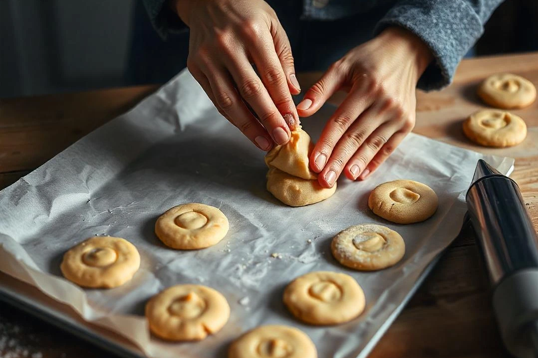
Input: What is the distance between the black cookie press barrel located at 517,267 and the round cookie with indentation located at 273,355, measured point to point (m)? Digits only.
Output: 0.193
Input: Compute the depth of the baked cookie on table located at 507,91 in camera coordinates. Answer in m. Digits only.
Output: 0.954
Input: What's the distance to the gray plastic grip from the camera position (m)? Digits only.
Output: 0.622
